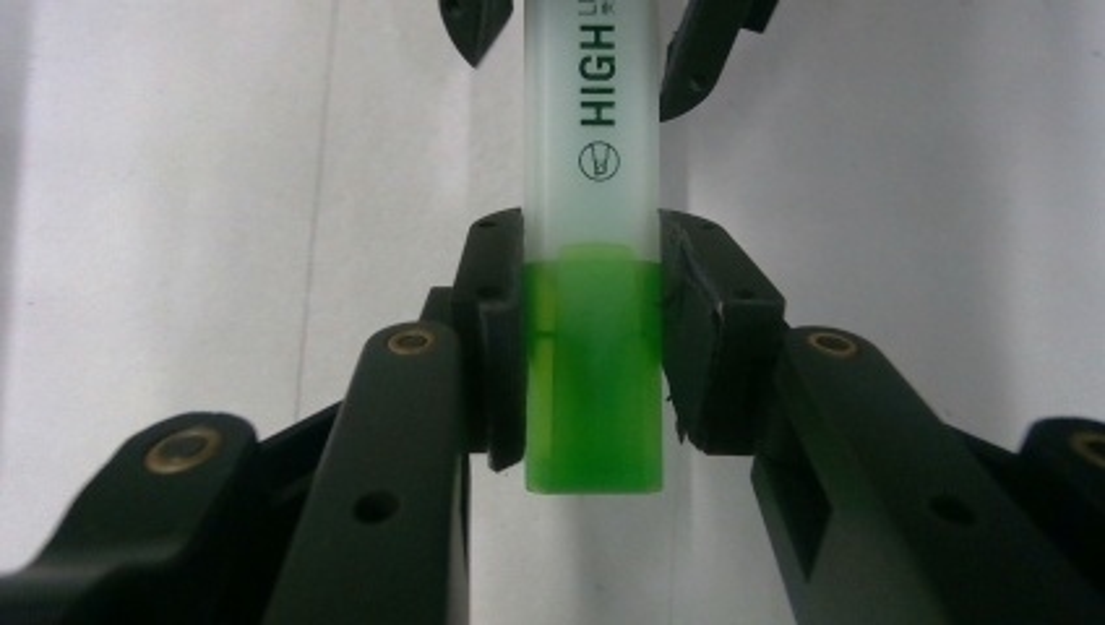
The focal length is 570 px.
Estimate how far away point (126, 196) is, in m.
0.15
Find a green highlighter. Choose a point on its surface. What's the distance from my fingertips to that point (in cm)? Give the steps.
Where the fingertips would meet: at (577, 288), depth ≈ 10.8 cm
Green highlighter: at (592, 42), depth ≈ 9.0 cm
Forward = object depth - fingertip depth = 9.0 - 10.8 = -1.8 cm
Right of the fingertips ≈ 0.2 cm
Down from the fingertips ≈ -3.8 cm
Straight-line distance = √(forward² + right² + down²) = √((-1.8)² + 0.2² + (-3.8)²) = 4.2 cm
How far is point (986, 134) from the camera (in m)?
0.12
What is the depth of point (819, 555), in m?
0.07
